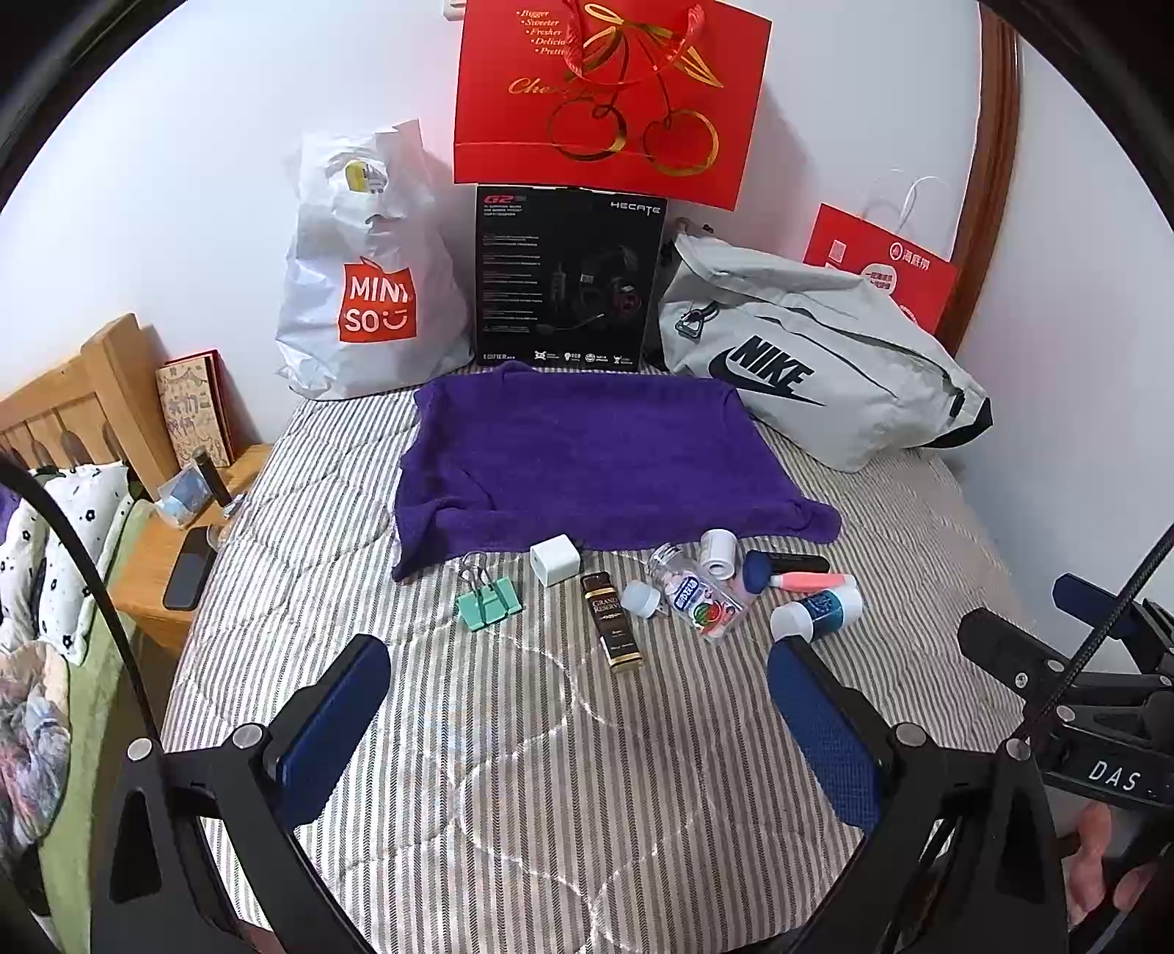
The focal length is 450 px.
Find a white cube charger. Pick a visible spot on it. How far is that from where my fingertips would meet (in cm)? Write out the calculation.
Where the fingertips would meet: at (579, 627), depth ~ 13.1 cm
White cube charger: at (552, 558), depth ~ 32.4 cm
Forward = object depth - fingertip depth = 32.4 - 13.1 = 19.3 cm
Right of the fingertips ~ -2.0 cm
Down from the fingertips ~ 0.0 cm
Distance = sqrt(forward**2 + right**2 + down**2) = sqrt(19.3**2 + (-2.0)**2 + 0.0**2) = 19.4 cm
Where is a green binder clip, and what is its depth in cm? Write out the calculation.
Location: (486, 604)
Edge pixels: (455, 603), (511, 580)
Size in the image = sqrt((511 - 455)**2 + (603 - 580)**2) = 61 px
Real size ~ 4.3 cm
Distance = focal length * real size / size in the image = 450 * 4.3 / 61 = 31.7 cm
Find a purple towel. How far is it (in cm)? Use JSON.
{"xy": [519, 455], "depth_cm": 42.6}
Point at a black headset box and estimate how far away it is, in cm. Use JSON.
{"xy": [564, 260], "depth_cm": 45.0}
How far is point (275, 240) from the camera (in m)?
0.447
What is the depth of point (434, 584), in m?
0.327
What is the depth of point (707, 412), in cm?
49.1
